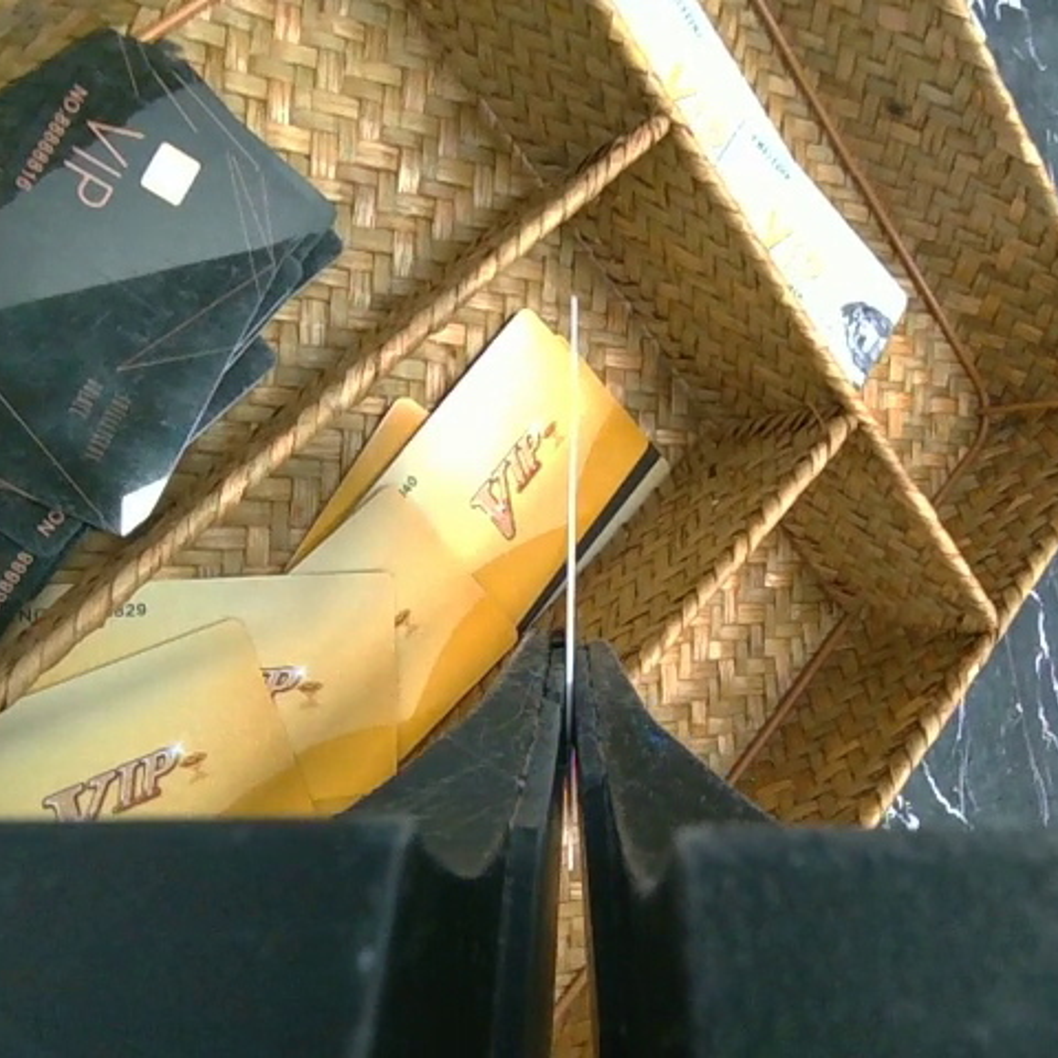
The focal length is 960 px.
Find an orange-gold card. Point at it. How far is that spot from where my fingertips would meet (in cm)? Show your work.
Where the fingertips would meet: pixel (567, 651), depth ≈ 14.9 cm
Orange-gold card: pixel (479, 472), depth ≈ 24.8 cm
Forward = object depth − fingertip depth = 24.8 − 14.9 = 9.9 cm
Right of the fingertips ≈ -2.4 cm
Down from the fingertips ≈ -3.5 cm
Distance = √(forward² + right² + down²) = √(9.9² + (-2.4)² + (-3.5)²) = 10.8 cm
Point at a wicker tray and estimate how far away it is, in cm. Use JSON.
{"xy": [796, 611], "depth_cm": 30.7}
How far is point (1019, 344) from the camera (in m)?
0.322
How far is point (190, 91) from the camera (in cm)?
20.7
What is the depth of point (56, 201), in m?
0.193
